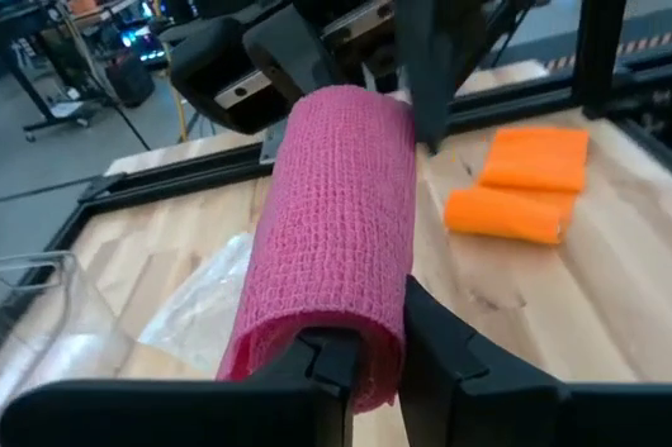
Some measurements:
Aiming the end effector at the roll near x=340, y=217 requires, in the camera image, a move up.
The lateral shift required before the jaws line up with the roll is 9 mm left.
